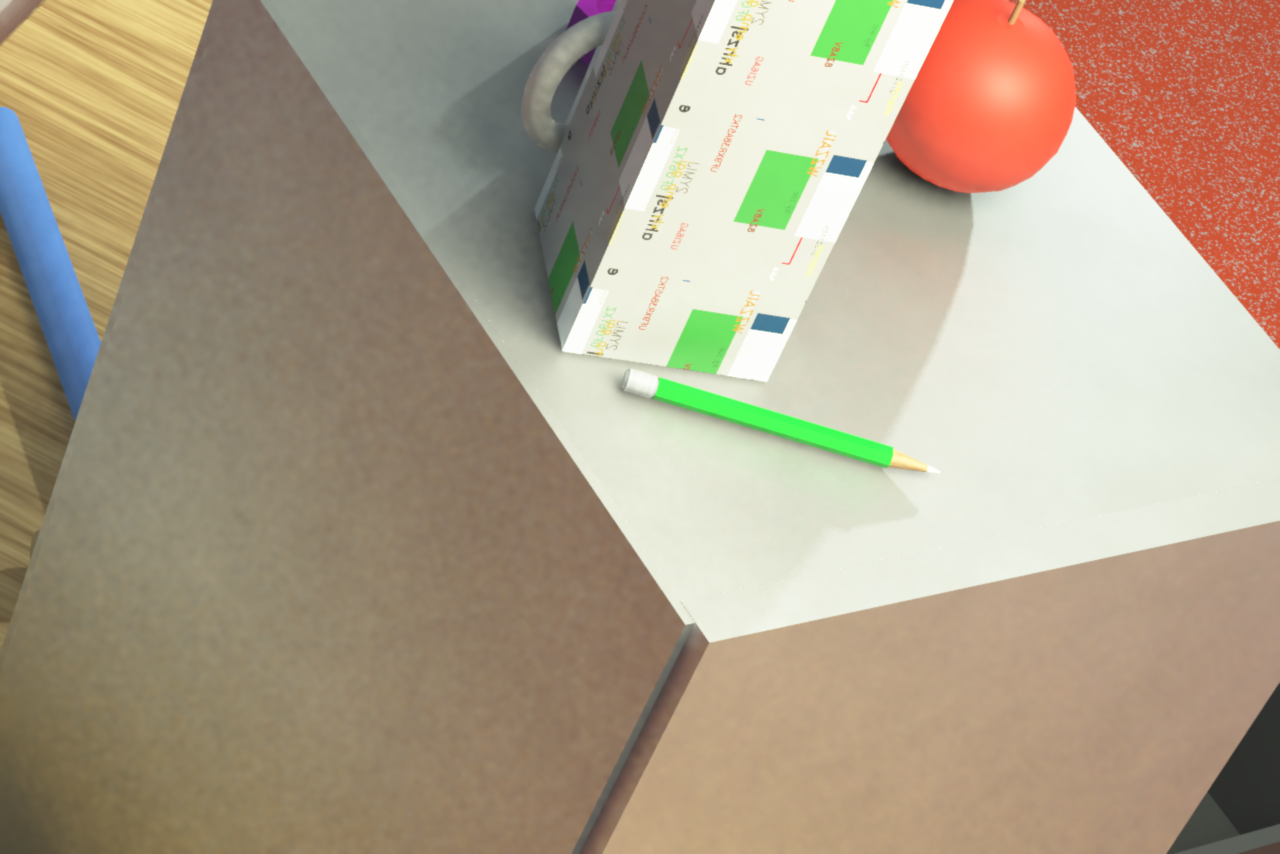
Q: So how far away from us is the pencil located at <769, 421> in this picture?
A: Somewhere near 1.21 m.
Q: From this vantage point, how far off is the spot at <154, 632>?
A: The spot at <154, 632> sits about 1.43 m away.
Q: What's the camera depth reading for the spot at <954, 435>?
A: About 1.25 m from the camera.
